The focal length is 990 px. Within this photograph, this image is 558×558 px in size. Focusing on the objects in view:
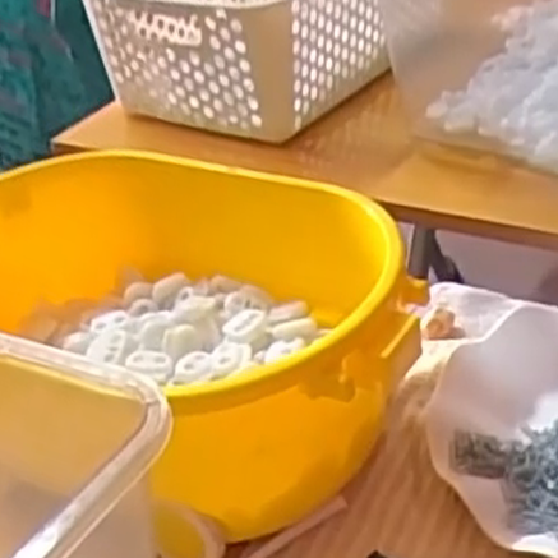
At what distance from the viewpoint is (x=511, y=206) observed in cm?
65.5

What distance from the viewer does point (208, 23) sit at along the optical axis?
27.72 inches

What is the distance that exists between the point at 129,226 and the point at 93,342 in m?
0.07

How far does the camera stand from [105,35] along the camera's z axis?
0.79m

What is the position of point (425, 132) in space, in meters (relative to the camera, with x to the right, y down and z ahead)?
(0.106, -0.106, 0.712)

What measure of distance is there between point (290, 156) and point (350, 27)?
114 millimetres

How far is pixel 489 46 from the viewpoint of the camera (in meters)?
0.93

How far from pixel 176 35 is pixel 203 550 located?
1.438 ft

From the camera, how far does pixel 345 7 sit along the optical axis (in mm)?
756

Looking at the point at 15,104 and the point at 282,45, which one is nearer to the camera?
the point at 282,45

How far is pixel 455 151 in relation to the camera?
694 millimetres

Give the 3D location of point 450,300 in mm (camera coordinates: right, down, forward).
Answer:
(95, 12, 543)

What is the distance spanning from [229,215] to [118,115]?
0.36m

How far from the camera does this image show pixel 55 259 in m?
0.54

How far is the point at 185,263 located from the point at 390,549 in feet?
0.64

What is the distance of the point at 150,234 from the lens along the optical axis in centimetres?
52.1

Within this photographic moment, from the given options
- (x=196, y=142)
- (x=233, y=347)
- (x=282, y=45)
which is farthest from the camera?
(x=196, y=142)

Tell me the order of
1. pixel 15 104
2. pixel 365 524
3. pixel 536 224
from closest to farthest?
1. pixel 365 524
2. pixel 536 224
3. pixel 15 104

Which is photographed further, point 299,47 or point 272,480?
point 299,47

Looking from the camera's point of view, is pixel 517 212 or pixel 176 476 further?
pixel 517 212

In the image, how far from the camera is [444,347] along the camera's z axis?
51.2cm

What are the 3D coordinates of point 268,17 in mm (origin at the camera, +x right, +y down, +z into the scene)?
(-6, -179, 688)

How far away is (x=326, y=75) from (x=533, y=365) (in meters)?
0.36
